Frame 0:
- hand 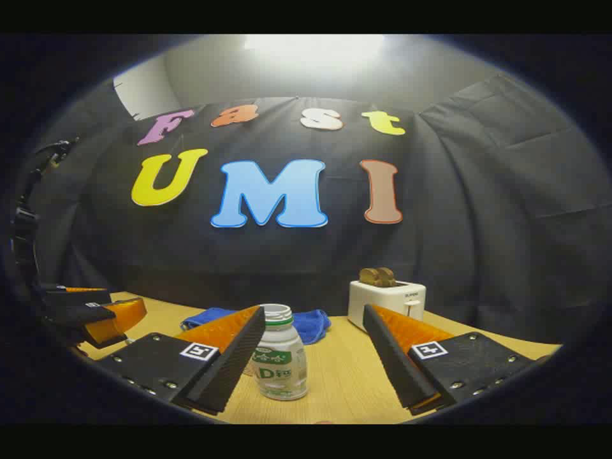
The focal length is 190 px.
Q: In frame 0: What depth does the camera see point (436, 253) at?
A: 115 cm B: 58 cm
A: B
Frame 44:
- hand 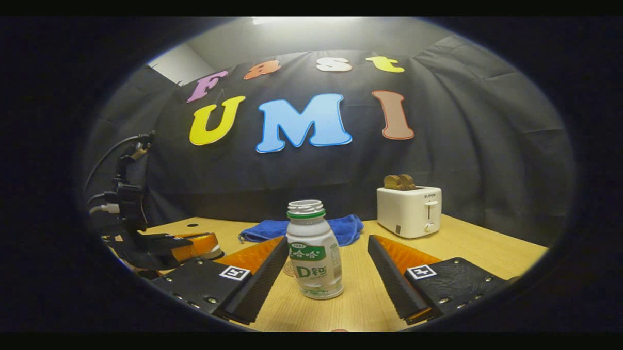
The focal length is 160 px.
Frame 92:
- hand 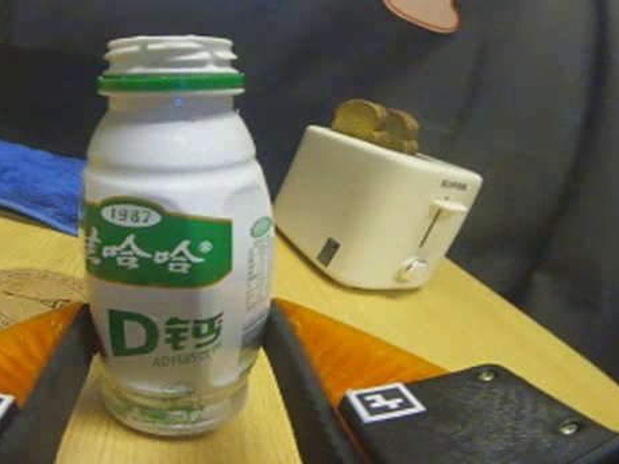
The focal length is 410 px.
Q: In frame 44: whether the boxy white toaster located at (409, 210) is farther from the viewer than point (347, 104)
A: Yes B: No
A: B
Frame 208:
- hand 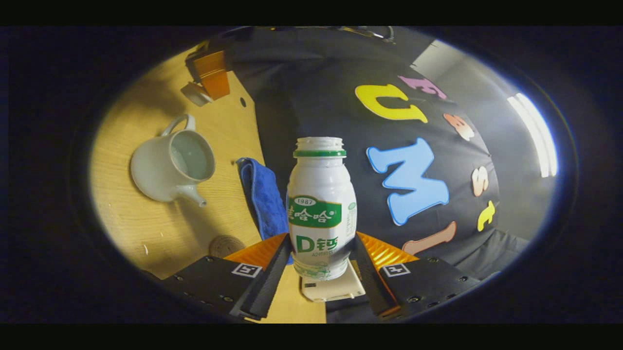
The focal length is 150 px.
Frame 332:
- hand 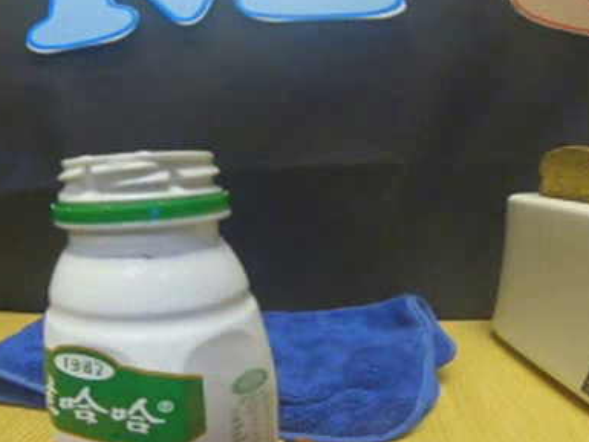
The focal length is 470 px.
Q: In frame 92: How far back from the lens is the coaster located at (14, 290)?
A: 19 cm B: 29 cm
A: A
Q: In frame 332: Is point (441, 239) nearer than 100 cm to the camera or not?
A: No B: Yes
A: B
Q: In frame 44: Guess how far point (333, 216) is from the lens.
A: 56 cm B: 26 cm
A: A
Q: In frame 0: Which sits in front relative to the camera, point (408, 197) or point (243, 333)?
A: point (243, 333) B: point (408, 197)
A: A
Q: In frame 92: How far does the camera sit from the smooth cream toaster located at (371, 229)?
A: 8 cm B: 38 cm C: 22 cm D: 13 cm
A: B
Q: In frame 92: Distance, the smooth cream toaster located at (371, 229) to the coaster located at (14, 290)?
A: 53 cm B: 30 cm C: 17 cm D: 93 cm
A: B
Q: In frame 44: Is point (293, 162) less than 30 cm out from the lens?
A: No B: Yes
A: A
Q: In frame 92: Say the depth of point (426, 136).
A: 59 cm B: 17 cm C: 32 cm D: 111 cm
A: A
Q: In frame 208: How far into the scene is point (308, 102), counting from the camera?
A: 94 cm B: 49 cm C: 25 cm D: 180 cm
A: B
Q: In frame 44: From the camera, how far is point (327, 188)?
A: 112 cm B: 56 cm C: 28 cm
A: B
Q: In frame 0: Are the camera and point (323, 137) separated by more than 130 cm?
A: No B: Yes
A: A
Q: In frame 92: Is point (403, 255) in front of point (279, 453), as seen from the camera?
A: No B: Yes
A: A
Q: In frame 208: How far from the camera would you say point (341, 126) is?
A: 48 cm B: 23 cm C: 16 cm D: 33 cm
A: A
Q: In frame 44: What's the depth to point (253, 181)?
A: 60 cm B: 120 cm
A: A
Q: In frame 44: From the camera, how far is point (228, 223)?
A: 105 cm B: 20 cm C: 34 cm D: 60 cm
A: D
